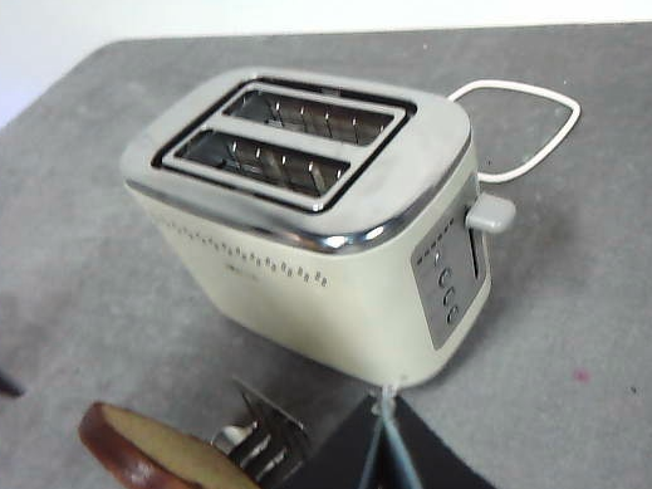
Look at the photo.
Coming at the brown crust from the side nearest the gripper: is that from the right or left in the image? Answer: right
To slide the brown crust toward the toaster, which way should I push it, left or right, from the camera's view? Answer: right
